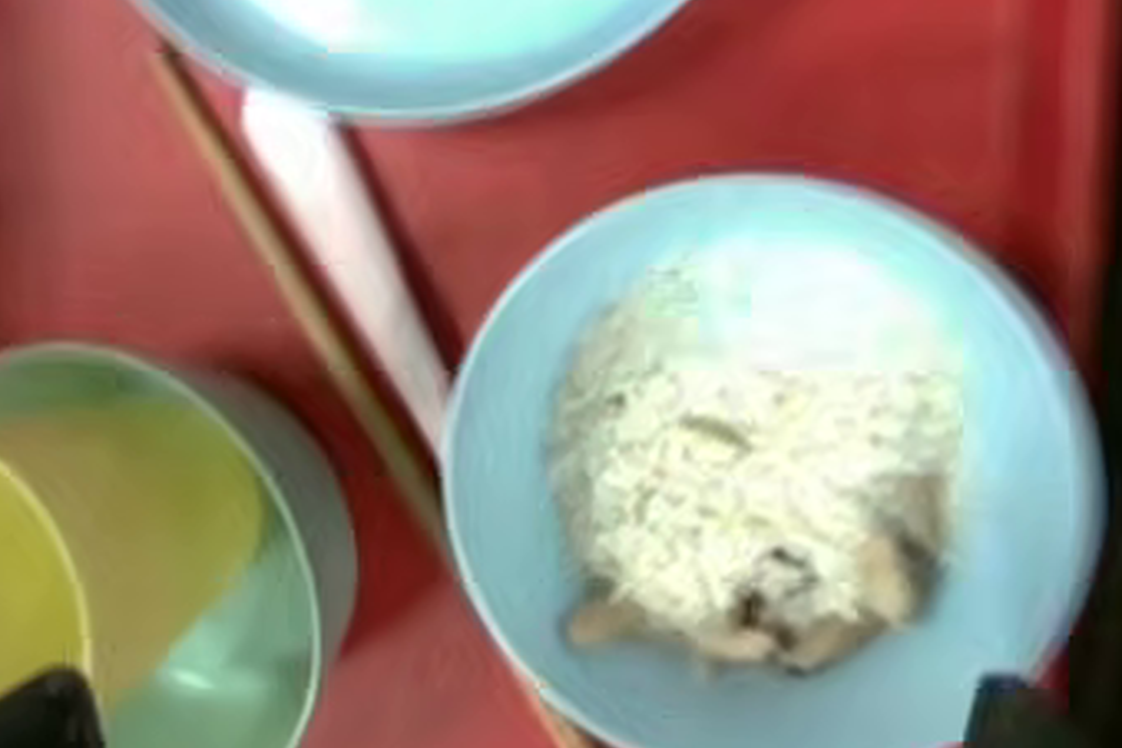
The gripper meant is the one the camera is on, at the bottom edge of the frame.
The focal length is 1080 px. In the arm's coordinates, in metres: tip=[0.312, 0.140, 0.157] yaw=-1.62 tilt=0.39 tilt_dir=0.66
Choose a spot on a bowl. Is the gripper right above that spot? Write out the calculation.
Bowl: at (769, 481)
Spot straight below the gripper: (707, 393)
Offset right in the image ≈ 0.015 m
Offset up in the image ≈ -0.018 m
Image right, in the arm's axes = (cos(yaw), sin(yaw)) = (cos(-1.62), sin(-1.62)) = (-0.049, -0.999)
Image up, in the arm's axes = (-sin(yaw), cos(yaw)) = (0.999, -0.049)
Move = offset right × image right + offset up × image up = 0.015 × (-0.049, -0.999) + (-0.018) × (0.999, -0.049) = (-0.019, -0.014) m
Goal = tip + move = (0.312, 0.140) + (-0.019, -0.014) = (0.293, 0.126) m
Distance to move = √((-0.019)² + (-0.014)²) = 0.024 m
Lined up (within 0.02 m)? 0.024 ≥ 0.02, so no
